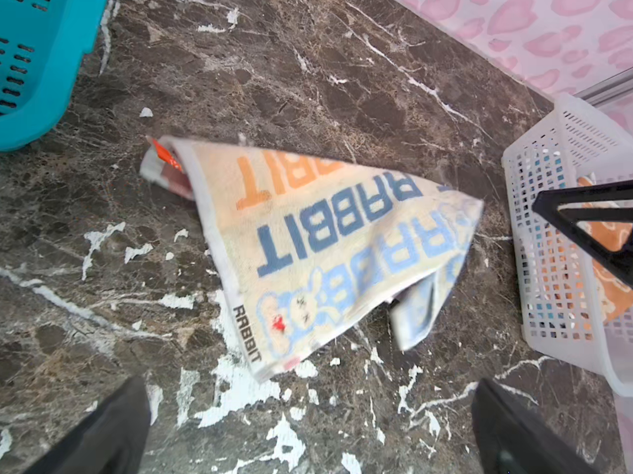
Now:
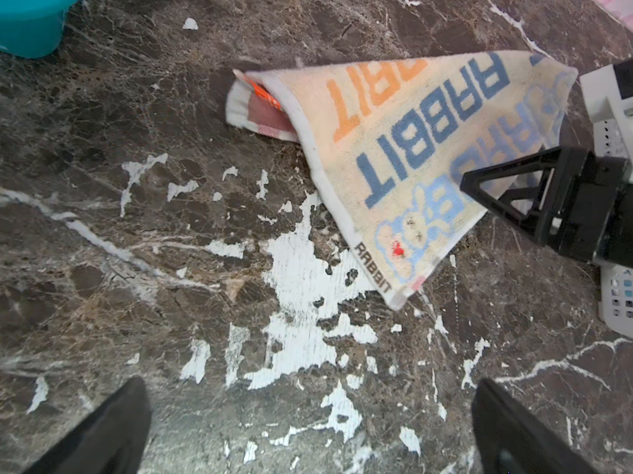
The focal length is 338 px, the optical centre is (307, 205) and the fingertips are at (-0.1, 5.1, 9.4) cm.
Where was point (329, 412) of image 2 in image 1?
[274, 444]
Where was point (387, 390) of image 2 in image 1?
[328, 419]
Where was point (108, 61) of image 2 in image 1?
[73, 148]
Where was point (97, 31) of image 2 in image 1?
[65, 124]
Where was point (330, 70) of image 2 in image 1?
[245, 149]
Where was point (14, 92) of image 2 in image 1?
out of view
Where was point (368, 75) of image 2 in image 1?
[285, 161]
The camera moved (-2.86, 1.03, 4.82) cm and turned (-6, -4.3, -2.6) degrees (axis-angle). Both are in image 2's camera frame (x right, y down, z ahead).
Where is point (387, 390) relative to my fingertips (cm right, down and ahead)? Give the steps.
In image 1: (328, 419)
Lens distortion: small
Without the rotation = (328, 419) rotated by (6, 4.3, 2.6) degrees = (343, 375)
Disparity in x = 343 - 387 = -44 px
Pixels from centre = 343 - 307 = 36 px
Depth = (focal length * move right - pixels from centre * move ahead) / disparity = (338 * (-2.86) - 36 * 4.82) / (-44) = (-966.68 - 173.52) / (-44) = -1140.2 / (-44) = 25.9 cm
Right of the camera ~ 6.2 cm
Down from the camera ~ 13.3 cm
Offset = (right, down, depth) - fingertips = (6.2, 13.3, 25.9) - (-0.1, 5.1, 9.4) = (6.3, 8.2, 16.5) cm
Between the fingers? no
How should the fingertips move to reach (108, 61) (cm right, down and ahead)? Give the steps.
In image 1: (73, 148)
Lens distortion: small, but non-square pixels can throw off triangulation
Estimated depth ~ 21.3 cm
Right of the camera ~ -12.5 cm
Down from the camera ~ -8.5 cm
Offset = (right, down, depth) - fingertips = (-12.5, -8.5, 21.3) - (-0.1, 5.1, 9.4) = (-12.4, -13.6, 11.9) cm
Between the fingers? no
